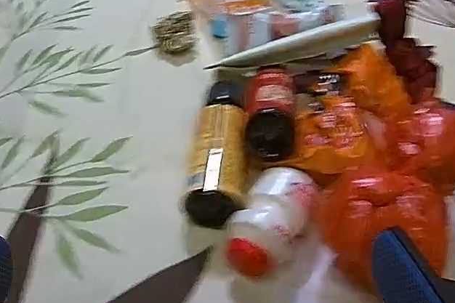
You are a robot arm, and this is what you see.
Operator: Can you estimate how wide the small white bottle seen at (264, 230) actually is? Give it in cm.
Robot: About 2.2 cm across.
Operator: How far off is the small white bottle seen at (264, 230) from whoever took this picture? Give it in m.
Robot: It's 0.152 m away.
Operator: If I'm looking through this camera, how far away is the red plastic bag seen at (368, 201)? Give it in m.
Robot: Roughly 0.140 m.
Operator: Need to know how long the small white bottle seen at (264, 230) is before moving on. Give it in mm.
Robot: Roughly 44 mm.
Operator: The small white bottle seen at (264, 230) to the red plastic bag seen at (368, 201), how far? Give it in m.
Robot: About 0.038 m.
